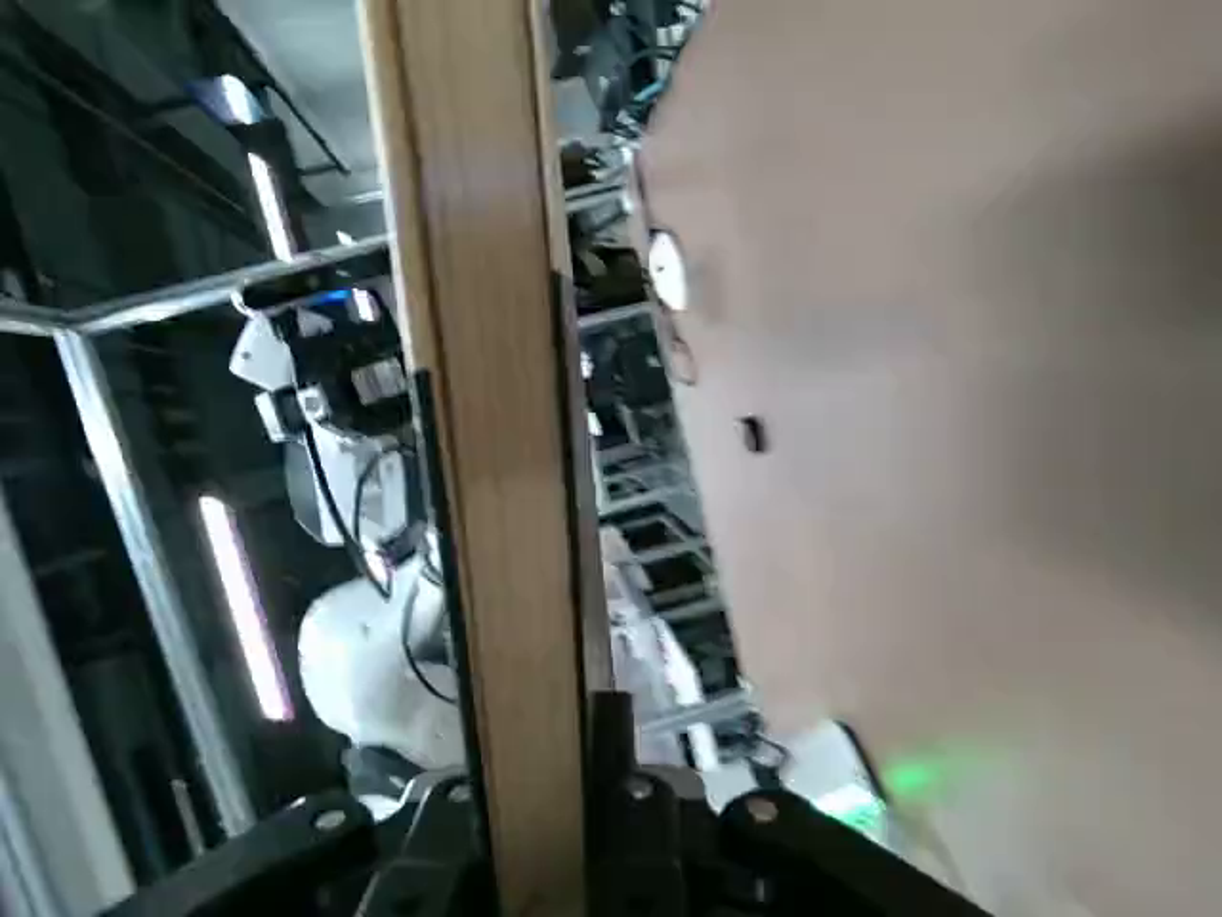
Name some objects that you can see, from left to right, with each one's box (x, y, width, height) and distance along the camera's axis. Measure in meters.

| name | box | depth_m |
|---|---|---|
| metal frame | [0, 237, 388, 600] | 1.418 |
| metal frame | [565, 172, 61, 42] | 1.568 |
| white round object | [647, 231, 42, 80] | 1.285 |
| small black object | [739, 415, 30, 40] | 1.091 |

